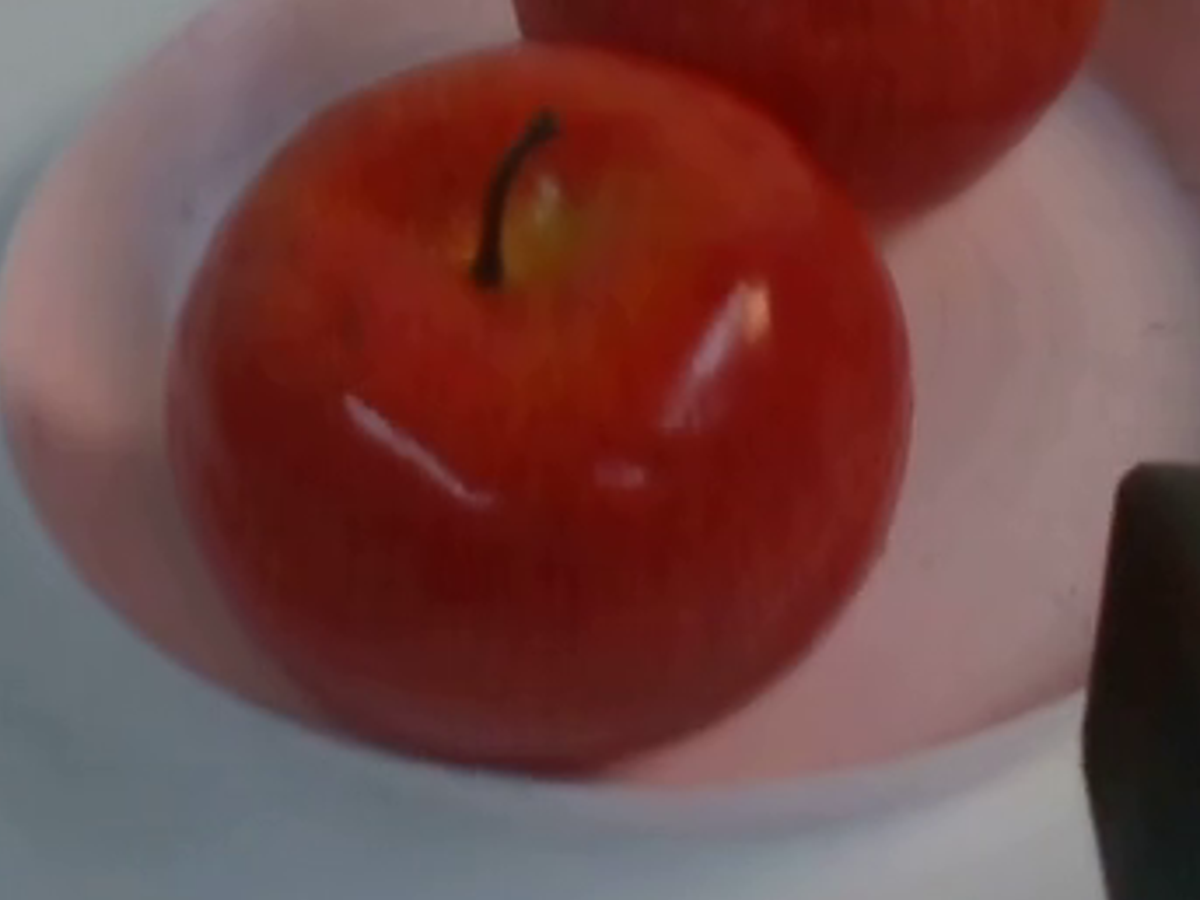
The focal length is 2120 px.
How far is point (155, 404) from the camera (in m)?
0.297
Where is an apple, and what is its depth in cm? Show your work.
Position in the image: (540, 376)
Edge pixels: (214, 566), (868, 239)
Apparent span = √((868 − 214)² + (566 − 239)²) = 731 px
Real span ≈ 7.9 cm
Depth = focal length × real span / apparent span = 2120 × 7.9 / 731 = 22.9 cm
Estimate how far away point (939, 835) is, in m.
0.239
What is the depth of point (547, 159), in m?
0.225
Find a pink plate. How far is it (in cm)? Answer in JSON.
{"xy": [1163, 285], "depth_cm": 29.3}
